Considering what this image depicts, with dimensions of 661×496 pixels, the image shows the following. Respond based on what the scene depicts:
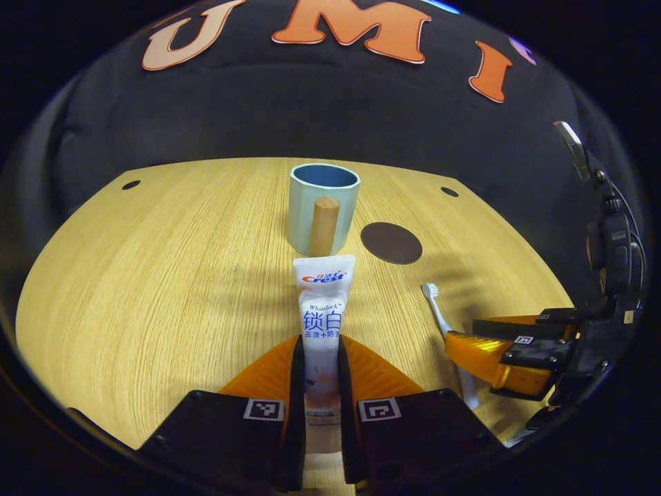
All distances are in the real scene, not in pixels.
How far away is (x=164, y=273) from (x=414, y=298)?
0.31 metres

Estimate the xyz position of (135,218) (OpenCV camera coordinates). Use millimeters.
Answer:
(-372, -70, 297)

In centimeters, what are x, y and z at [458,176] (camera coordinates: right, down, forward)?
(45.2, -28.6, 64.6)

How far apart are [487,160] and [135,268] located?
3.163 feet

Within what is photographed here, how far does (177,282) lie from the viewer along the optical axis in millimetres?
211

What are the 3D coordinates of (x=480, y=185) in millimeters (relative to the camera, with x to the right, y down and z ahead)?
(566, -268, 656)

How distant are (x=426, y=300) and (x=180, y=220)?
1.290 ft

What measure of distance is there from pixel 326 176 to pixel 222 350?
0.25m

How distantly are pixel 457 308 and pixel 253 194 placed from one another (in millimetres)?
391

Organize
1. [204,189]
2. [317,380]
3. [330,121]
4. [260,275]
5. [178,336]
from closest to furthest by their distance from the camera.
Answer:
[317,380]
[178,336]
[260,275]
[204,189]
[330,121]

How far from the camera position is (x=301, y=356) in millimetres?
117

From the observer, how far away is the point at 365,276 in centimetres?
26.3

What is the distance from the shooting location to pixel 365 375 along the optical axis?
0.307 ft

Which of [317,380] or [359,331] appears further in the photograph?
[359,331]

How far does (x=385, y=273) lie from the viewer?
27.1 cm

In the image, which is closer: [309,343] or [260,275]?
[309,343]

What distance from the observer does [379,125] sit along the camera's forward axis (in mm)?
498

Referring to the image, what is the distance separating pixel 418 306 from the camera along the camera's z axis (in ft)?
0.77

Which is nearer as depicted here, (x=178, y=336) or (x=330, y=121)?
(x=178, y=336)

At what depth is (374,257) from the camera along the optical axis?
0.950 ft

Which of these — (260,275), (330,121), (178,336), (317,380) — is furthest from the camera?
(330,121)

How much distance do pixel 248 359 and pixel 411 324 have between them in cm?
16.9

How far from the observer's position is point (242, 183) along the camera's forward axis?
1.354 ft
